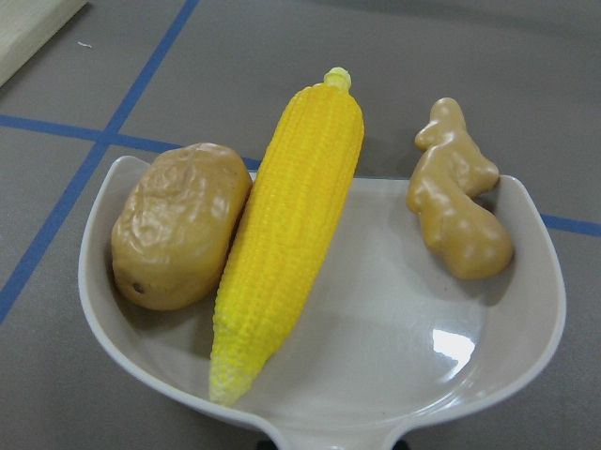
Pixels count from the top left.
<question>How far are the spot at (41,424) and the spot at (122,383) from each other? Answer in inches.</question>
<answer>1.5 inches</answer>
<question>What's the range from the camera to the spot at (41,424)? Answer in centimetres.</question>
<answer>19.6 centimetres</answer>
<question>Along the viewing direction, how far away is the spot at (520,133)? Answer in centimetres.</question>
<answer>32.1 centimetres</answer>
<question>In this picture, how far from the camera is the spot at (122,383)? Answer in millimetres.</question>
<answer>207 millimetres</answer>
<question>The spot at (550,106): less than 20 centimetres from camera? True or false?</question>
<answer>False</answer>
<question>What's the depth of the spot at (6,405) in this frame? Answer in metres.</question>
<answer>0.199 metres</answer>
